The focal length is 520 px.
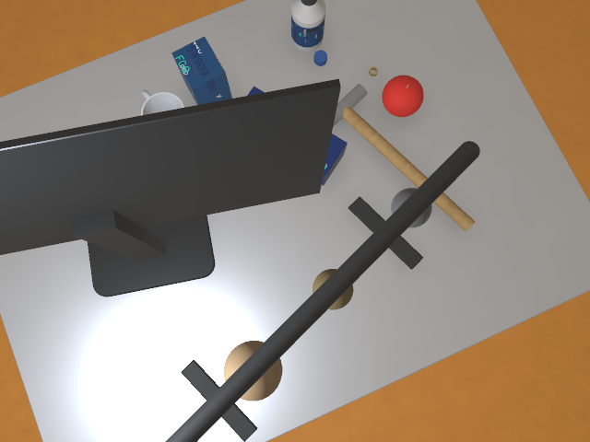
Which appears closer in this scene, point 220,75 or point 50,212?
point 50,212

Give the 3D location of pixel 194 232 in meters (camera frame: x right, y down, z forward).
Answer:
(-0.183, 0.021, 0.943)

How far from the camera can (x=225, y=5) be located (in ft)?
5.780

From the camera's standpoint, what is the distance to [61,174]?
1.707 ft

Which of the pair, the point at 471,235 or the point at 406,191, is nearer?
the point at 406,191

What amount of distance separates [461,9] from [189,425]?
37.23 inches

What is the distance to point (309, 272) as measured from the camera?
3.083 feet

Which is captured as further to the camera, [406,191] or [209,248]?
[209,248]

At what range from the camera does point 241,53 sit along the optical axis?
1020mm

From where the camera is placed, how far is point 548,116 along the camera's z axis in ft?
5.537

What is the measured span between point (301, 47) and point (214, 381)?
0.644m

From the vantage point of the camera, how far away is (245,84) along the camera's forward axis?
3.308 ft

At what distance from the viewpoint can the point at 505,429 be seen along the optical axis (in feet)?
4.943

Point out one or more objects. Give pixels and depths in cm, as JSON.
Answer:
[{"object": "hammer", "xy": [394, 153], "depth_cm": 95.6}, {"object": "monitor", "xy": [162, 181], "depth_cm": 60.8}, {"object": "box", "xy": [202, 72], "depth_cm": 87.8}]

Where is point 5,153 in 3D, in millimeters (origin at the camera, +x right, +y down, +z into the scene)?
(-248, -58, 446)

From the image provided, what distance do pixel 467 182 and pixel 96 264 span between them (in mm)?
697

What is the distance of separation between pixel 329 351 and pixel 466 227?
1.083 ft

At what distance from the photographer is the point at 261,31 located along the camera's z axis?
102.9 centimetres
